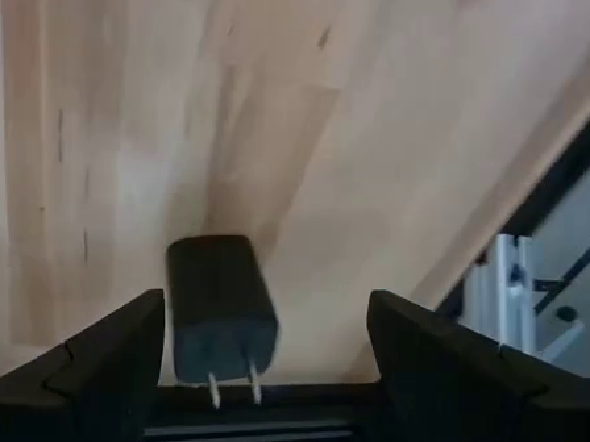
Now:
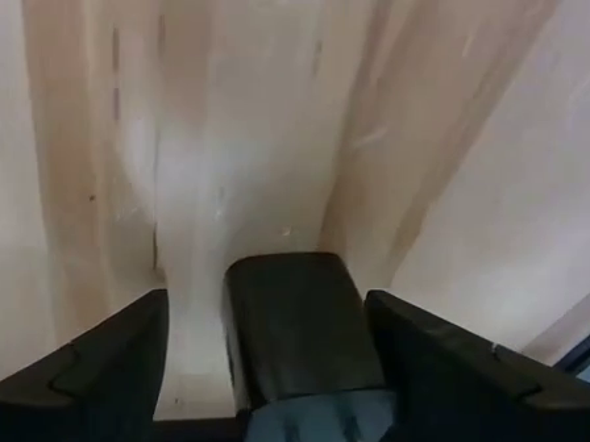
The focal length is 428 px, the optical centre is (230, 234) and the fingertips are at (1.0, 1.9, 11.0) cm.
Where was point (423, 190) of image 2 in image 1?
[276, 208]
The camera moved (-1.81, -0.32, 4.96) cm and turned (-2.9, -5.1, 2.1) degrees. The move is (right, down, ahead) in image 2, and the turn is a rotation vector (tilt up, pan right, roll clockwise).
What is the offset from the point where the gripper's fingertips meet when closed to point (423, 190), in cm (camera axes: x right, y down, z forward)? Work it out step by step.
In image 1: (276, 208)
Lens distortion: small
Without the rotation = (276, 208) rotated by (2.9, 5.1, -2.1) degrees = (314, 183)
Disparity in x = 314 - 423 = -109 px
Pixels from centre = 314 - 230 = 84 px
Depth = (focal length * move right - pixels from centre * move ahead) / disparity = (428 * (-1.81) - 84 * 4.96) / (-109) = (-774.68 - 416.64) / (-109) = -1191.32 / (-109) = 10.9 cm
Right of the camera = (x - centre x) * depth / focal length = (423 - 230) * 10.9 / 428 = 4.9 cm
Down from the camera = (y - centre y) * depth / focal length = (190 - 234) * 10.9 / 428 = -1.1 cm
Offset = (right, down, depth) - fingertips = (4.9, -1.1, 10.9) - (1.0, 1.9, 11.0) = (3.9, -3.0, -0.1) cm
If I closed now, would that point be between the fingertips? no
